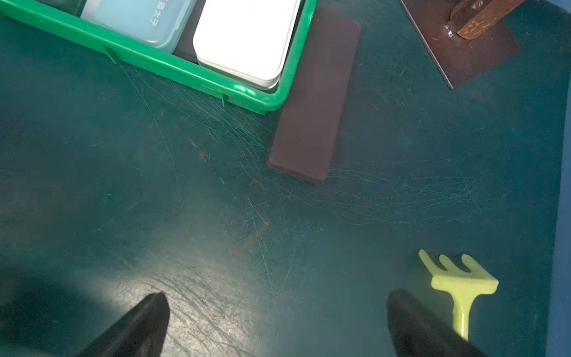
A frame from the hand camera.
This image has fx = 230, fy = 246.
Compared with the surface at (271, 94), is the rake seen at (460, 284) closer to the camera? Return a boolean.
false
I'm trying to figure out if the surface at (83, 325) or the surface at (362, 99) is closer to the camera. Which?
surface at (83, 325)
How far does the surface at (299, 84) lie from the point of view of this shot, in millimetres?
269
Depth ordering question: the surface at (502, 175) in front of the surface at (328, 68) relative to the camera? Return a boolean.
false
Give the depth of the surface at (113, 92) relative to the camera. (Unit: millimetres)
252
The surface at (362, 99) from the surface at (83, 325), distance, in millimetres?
386
